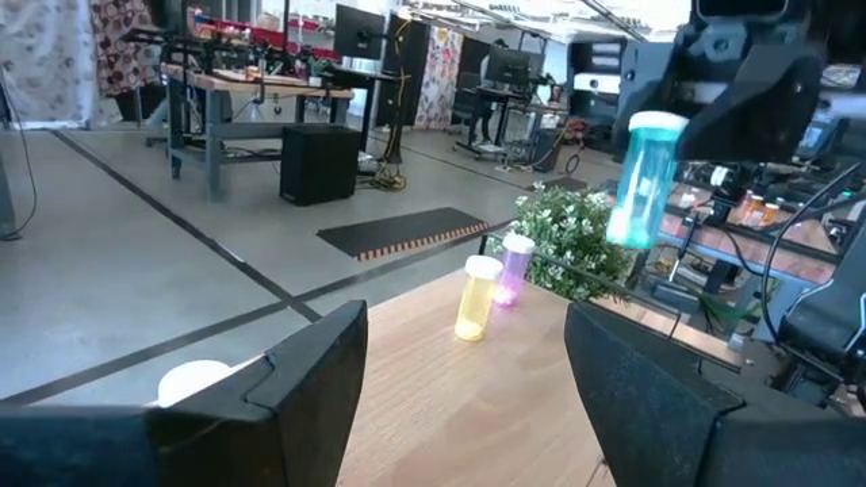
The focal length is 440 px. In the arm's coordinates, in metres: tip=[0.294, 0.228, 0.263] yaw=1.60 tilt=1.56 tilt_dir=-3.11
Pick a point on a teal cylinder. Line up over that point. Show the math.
Teal cylinder: pixel (643, 181)
Spot straight below the gripper: below the image
Offset right in the image ≈ 0.078 m
Offset up in the image ≈ 0.096 m
Image right, in the arm's axes = (cos(yaw), sin(yaw)) = (cos(1.60), sin(1.60)) = (-0.029, 1.000)
Image up, in the arm's axes = (-sin(yaw), cos(yaw)) = (-1.000, -0.029)
Move = offset right × image right + offset up × image up = 0.078 × (-0.029, 1.000) + 0.096 × (-1.000, -0.029) = (-0.098, 0.075) m
Target = tip + move = (0.294, 0.228) + (-0.098, 0.075) = (0.196, 0.303) m
Length of the move = √((-0.098)² + 0.075²) = 0.123 m
Lined up already (within 0.02 m)? 0.123 ≥ 0.02, so no
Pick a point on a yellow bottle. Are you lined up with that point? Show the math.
Yellow bottle: pixel (476, 298)
Spot straight below the gripper: below the image
Offset right in the image ≈ 0.035 m
Offset up in the image ≈ 0.195 m
Image right, in the arm's axes = (cos(yaw), sin(yaw)) = (cos(1.60), sin(1.60)) = (-0.029, 1.000)
Image up, in the arm's axes = (-sin(yaw), cos(yaw)) = (-1.000, -0.029)
Move = offset right × image right + offset up × image up = 0.035 × (-0.029, 1.000) + 0.195 × (-1.000, -0.029) = (-0.196, 0.029) m
Target = tip + move = (0.294, 0.228) + (-0.196, 0.029) = (0.098, 0.257) m
Length of the move = √((-0.196)² + 0.029²) = 0.198 m
Lined up (within 0.02 m)? 0.198 ≥ 0.02, so no
